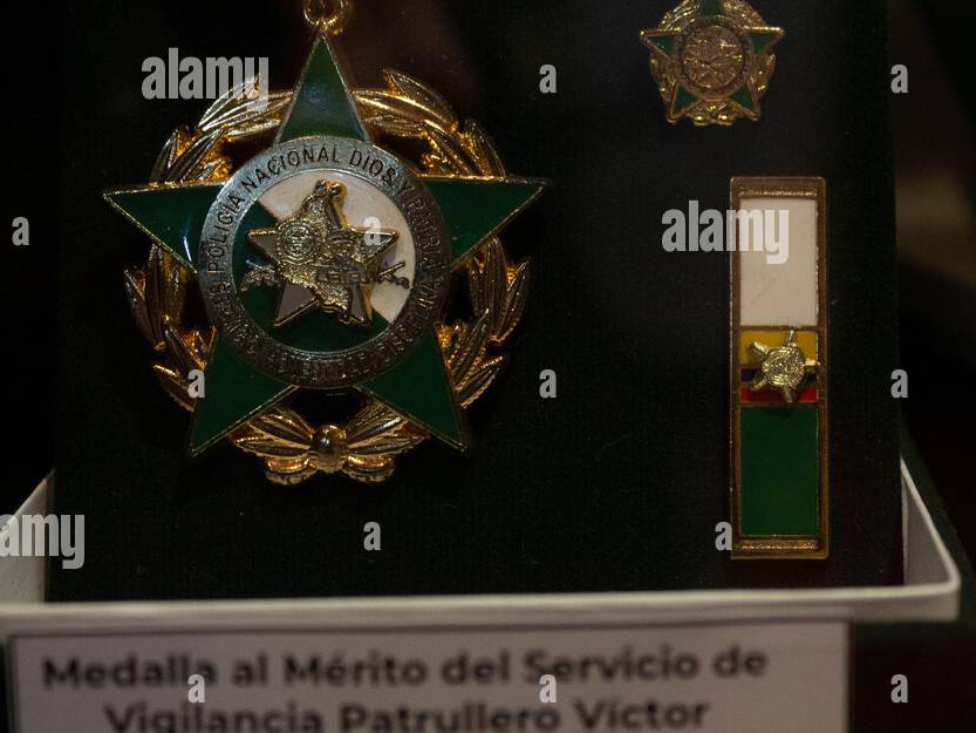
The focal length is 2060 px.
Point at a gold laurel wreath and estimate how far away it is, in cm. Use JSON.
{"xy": [456, 339], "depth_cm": 22.6}
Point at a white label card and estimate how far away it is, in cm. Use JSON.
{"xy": [437, 684], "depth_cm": 20.5}
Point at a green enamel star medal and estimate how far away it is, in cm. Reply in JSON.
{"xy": [328, 270], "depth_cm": 21.9}
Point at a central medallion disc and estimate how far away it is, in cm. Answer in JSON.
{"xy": [322, 260], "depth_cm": 21.9}
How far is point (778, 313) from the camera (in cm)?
22.7
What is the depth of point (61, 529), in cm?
22.7
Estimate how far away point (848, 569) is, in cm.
22.8
